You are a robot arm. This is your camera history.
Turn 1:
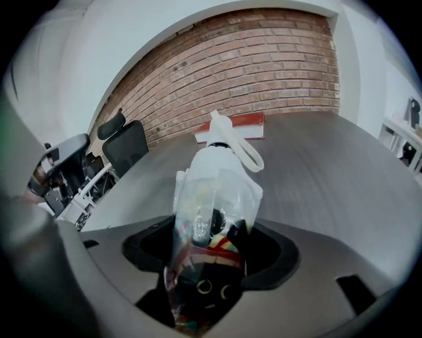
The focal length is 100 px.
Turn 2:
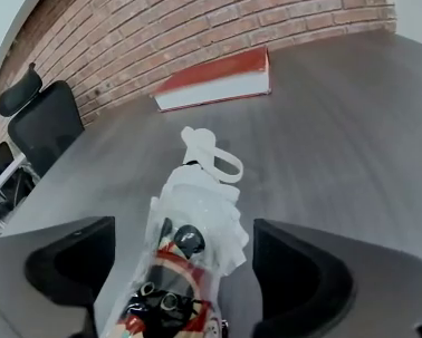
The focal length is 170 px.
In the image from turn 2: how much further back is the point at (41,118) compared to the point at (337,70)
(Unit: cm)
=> The point at (41,118) is farther by 30.7 cm.
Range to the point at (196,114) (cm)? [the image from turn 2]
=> I'd estimate 33.7 cm.
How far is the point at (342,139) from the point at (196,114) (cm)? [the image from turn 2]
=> Just about 25.8 cm.
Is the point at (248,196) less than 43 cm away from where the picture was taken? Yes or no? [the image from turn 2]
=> yes
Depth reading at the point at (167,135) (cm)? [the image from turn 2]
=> The point at (167,135) sits about 31.7 cm away.
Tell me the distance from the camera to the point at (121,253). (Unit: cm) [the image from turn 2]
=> Estimated at 17.5 cm.
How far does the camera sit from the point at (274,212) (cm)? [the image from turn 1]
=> Looks like 12.8 cm.
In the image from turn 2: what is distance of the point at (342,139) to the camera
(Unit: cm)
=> Close to 18.2 cm.
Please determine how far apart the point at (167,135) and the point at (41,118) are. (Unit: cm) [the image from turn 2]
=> Estimated: 82.4 cm.
